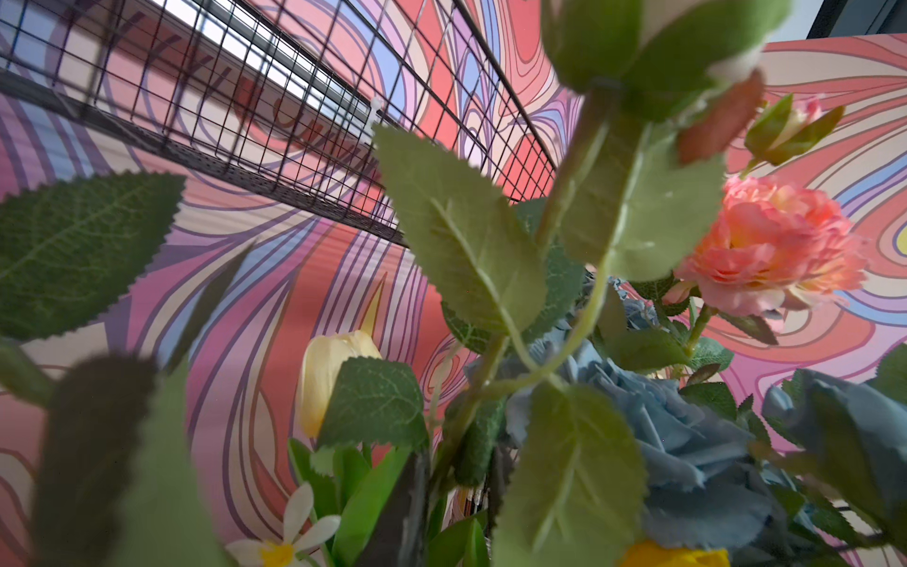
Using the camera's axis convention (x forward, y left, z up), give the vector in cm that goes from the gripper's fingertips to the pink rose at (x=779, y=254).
[4.6, -14.5, 6.0]
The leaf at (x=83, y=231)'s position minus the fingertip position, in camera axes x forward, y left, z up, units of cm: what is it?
[-3.1, 7.6, 5.9]
